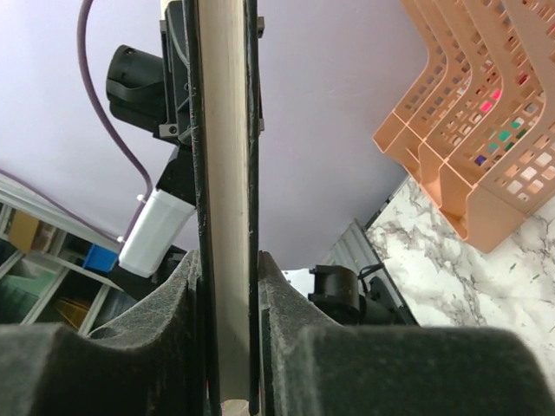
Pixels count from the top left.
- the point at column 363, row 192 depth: 83 centimetres
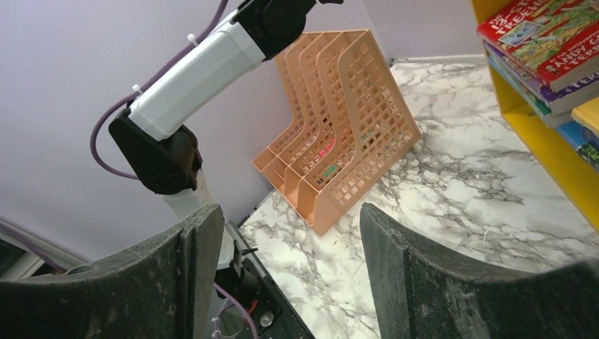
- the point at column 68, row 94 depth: 64 centimetres
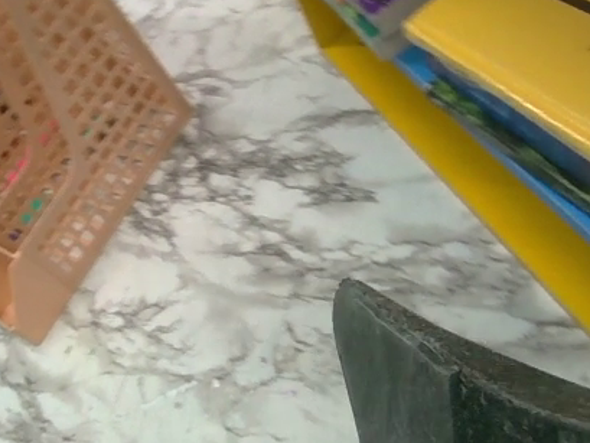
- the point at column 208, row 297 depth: 58 centimetres
